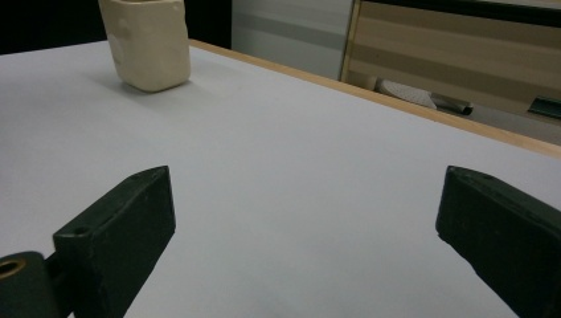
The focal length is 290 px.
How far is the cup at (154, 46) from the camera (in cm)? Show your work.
Actual size: about 9.6 cm
Endpoints: (110, 46), (188, 46)
Size in pixels = 188 - 110 = 78 px
Depth = focal length * actual size / size in pixels = 290 * 9.6 / 78 = 35.7 cm
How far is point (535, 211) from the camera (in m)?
0.065
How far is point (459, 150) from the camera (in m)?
0.313
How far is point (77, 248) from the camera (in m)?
0.056
